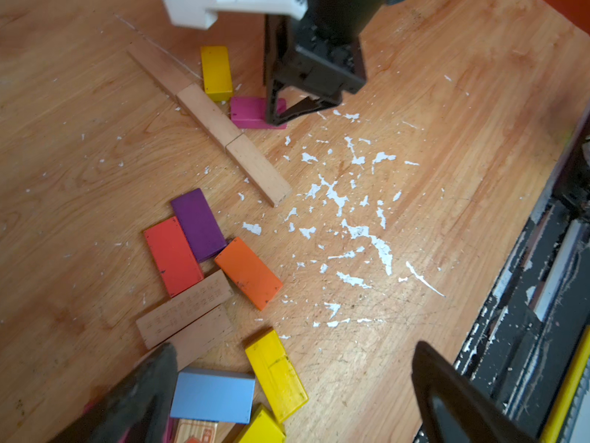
How much farther off is the surface at (511, 79) than the loose coloured blocks at (181, 253), in cm? No need to be exact.
14
What's the camera's distance to the surface at (520, 65), in cm? No need to be exact.
38
How far is the surface at (41, 354) away from the loose coloured blocks at (181, 253), in cm? No need to be exact.
13
does the surface at (562, 355) sit closer to the lens than the surface at (169, 368) does
No
Give me the range from the camera to the surface at (448, 327). (Unit: cm) No need to be exact.
26
What's the camera's distance to the surface at (284, 269), in cm? No need to be exact.
24
So how far is the surface at (448, 327) from the surface at (562, 355), in cm? No need to be exact.
13
If you measured straight from the surface at (169, 368) to the surface at (511, 79) with a ruler, what would you get, in cm? No need to be exact.
52
